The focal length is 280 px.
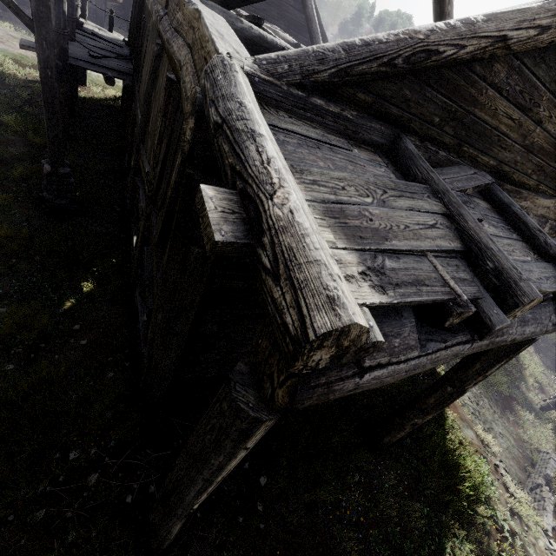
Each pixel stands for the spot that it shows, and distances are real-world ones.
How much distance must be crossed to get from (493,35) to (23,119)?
1296 centimetres

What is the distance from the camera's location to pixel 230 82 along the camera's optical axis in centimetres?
211

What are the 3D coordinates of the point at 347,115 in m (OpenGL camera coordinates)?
(0.72, 1.70, -2.92)

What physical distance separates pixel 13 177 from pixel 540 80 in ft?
37.6

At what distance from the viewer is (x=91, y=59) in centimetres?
925

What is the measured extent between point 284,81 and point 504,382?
60.5 ft

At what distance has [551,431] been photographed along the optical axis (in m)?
13.6

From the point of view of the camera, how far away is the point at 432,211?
8.73 feet

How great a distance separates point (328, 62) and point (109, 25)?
1692 centimetres

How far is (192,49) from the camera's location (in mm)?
3299

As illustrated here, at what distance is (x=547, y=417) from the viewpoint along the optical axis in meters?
14.5

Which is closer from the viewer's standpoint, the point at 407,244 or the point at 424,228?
the point at 407,244

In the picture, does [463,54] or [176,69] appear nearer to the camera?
[463,54]

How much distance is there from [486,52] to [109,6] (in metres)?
35.1

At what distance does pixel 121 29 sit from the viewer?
2330 cm

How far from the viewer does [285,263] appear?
1.35 m

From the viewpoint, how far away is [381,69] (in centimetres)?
266

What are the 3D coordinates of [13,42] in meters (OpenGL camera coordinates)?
(-13.36, 11.91, -14.04)

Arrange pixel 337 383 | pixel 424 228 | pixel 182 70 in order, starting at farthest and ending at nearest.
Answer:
pixel 182 70 > pixel 424 228 > pixel 337 383

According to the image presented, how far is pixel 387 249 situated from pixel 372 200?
0.53 m

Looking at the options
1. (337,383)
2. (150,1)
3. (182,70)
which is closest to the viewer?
(337,383)

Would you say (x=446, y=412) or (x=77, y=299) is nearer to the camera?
(x=77, y=299)

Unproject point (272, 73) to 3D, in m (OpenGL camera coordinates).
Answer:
(-0.05, 1.80, -2.44)
